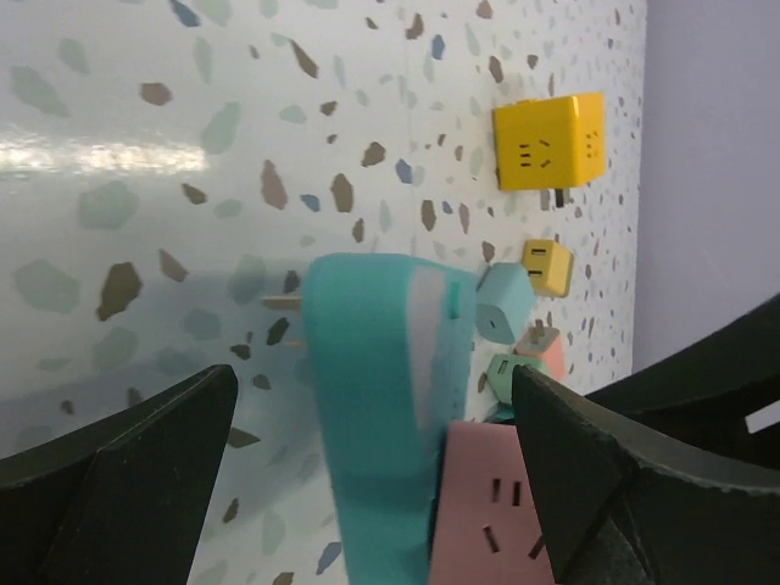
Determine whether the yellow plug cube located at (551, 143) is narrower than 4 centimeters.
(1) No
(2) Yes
1

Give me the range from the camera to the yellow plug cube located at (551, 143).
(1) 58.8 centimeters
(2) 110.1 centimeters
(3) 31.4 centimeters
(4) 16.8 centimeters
3

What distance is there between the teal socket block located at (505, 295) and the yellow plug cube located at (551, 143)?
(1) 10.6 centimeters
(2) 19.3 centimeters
1

